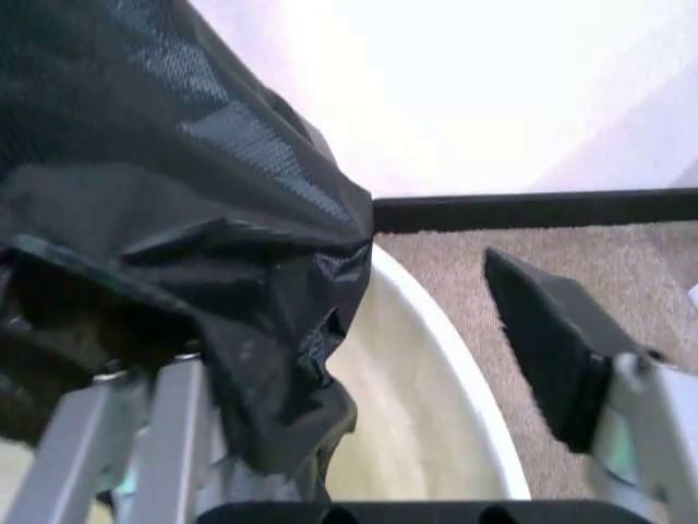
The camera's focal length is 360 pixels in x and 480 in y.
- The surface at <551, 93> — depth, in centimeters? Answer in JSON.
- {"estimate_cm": 44.6}
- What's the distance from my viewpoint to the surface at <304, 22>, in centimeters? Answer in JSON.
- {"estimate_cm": 37.7}
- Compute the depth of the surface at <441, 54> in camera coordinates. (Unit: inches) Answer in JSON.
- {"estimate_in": 16.0}
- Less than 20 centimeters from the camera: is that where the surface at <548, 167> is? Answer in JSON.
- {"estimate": false}
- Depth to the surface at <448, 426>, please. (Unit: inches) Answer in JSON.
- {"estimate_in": 6.7}
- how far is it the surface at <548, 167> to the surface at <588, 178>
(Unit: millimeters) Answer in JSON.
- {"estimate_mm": 73}
